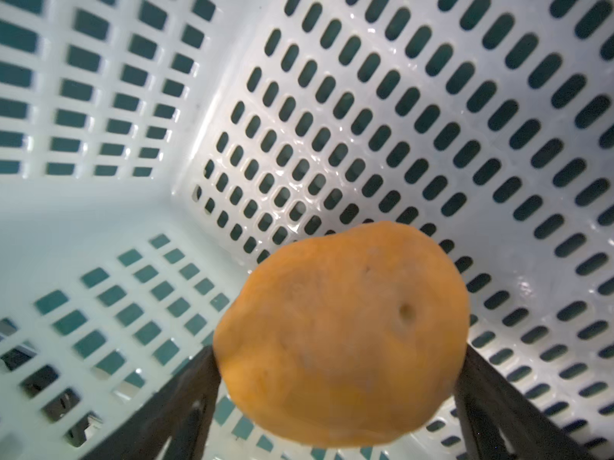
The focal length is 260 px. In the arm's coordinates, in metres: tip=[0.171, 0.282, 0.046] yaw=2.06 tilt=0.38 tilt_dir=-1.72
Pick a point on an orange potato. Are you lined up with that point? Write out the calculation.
Orange potato: at (340, 334)
Where the gripper would land: (330, 366)
Offset right in the picture ≈ 0.007 m
Offset up in the picture ≈ 0.024 m
Picture right, in the arm's axes = (cos(yaw), sin(yaw)) = (cos(2.06), sin(2.06)) = (-0.470, 0.883)
Picture up, in the arm's axes = (-sin(yaw), cos(yaw)) = (-0.883, -0.470)
Move = offset right × picture right + offset up × picture up = 0.007 × (-0.470, 0.883) + 0.024 × (-0.883, -0.470) = (-0.024, -0.005) m
Goal = tip + move = (0.171, 0.282) + (-0.024, -0.005) = (0.147, 0.277) m
Distance to move = √((-0.024)² + (-0.005)²) = 0.025 m
Lined up (within 0.02 m)? 0.025 ≥ 0.02, so no
